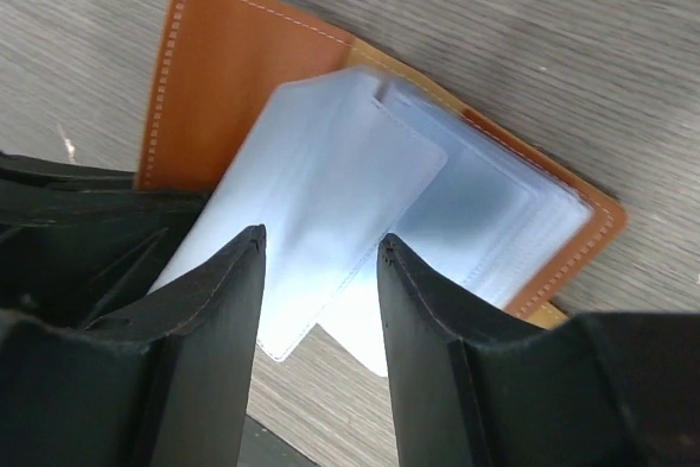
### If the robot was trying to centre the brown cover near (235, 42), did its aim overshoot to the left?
No

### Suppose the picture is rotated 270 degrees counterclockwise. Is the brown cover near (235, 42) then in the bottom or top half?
Top

